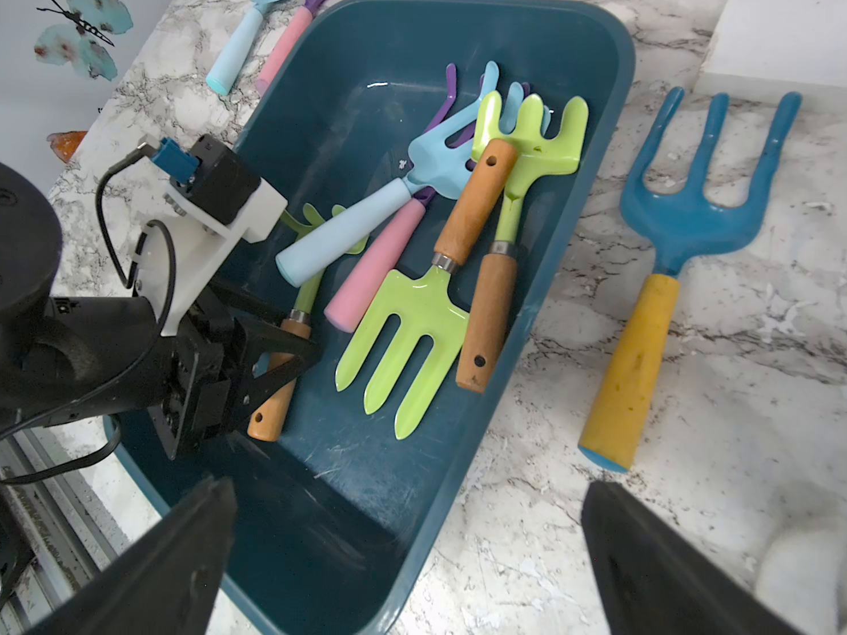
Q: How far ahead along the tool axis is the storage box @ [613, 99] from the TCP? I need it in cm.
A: 15.5 cm.
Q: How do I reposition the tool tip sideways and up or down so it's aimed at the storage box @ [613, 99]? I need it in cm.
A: Just 10.9 cm to the right and 8.1 cm up.
